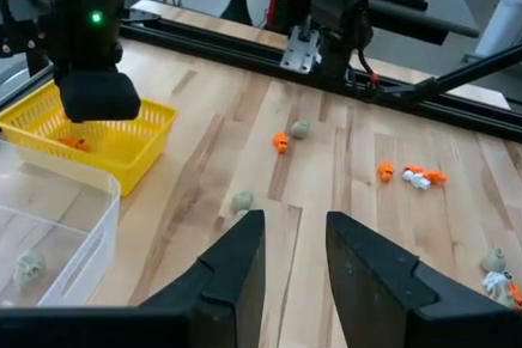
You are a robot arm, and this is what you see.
<question>Distance, please: fingertips to the yellow bin at <127, 142>. Use cm. Answer in JSON.</question>
<answer>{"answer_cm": 39.8}</answer>
